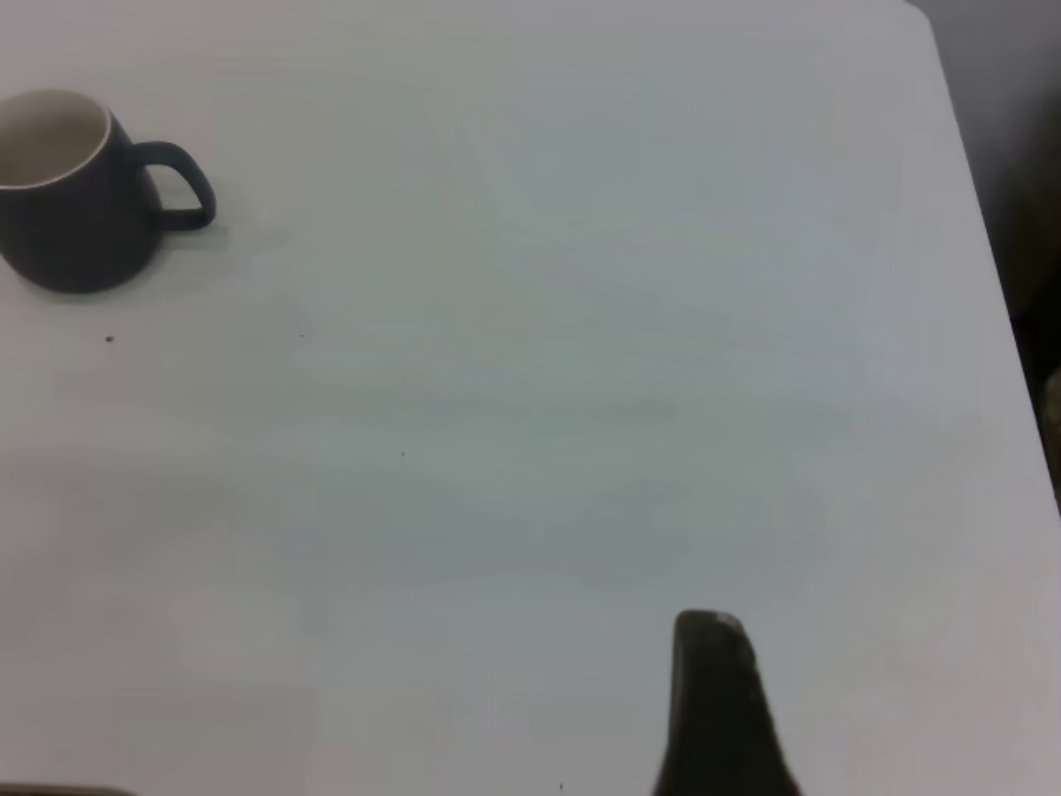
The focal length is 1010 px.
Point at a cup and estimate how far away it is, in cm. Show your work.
Location: (83, 216)
Opposite edges: (107, 108), (107, 287)
Apparent size = 287 - 108 = 179 px
True size ≈ 10.3 cm
Depth = focal length * true size / apparent size = 1010 * 10.3 / 179 = 58.1 cm
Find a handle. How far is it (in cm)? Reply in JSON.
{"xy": [153, 153], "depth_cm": 56.2}
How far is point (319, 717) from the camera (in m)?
0.463
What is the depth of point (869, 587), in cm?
49.6
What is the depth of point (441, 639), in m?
0.483
